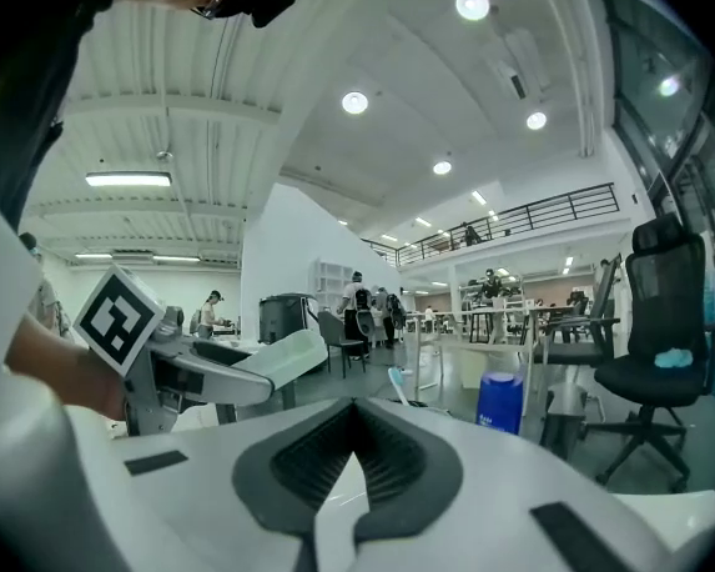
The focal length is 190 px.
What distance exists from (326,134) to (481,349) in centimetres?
552.8

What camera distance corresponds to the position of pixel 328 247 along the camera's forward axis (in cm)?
383.5

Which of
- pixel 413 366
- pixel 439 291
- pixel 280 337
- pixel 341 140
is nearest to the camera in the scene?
pixel 280 337

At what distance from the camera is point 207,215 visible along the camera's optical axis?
2324mm

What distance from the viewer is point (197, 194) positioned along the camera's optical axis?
2.064 meters

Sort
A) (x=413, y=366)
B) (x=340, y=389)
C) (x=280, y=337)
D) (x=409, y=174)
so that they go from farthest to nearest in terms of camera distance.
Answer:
(x=409, y=174)
(x=413, y=366)
(x=280, y=337)
(x=340, y=389)

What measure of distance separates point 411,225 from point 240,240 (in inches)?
260.03

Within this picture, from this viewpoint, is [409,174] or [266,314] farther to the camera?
[409,174]

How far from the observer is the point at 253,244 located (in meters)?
2.453

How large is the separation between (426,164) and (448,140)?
1028mm

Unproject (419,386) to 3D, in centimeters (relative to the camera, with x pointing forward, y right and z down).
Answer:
(164.3, 61.6, 97.7)

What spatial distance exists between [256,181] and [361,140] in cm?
379.6

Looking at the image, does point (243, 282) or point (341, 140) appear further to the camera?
point (341, 140)

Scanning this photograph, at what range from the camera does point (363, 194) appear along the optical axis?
22.206 ft

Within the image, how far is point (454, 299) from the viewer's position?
5108mm

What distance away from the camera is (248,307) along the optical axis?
2.289 metres

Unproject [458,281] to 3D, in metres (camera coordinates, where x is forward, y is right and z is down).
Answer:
(5.464, 3.139, -0.175)

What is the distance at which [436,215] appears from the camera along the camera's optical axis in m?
7.007

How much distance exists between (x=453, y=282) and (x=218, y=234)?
595.6cm

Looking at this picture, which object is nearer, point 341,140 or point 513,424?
point 513,424

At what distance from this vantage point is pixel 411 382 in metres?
1.755

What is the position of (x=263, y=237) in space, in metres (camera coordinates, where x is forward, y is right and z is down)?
(2.728, -1.439, -0.760)

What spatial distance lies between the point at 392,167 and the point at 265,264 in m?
4.980
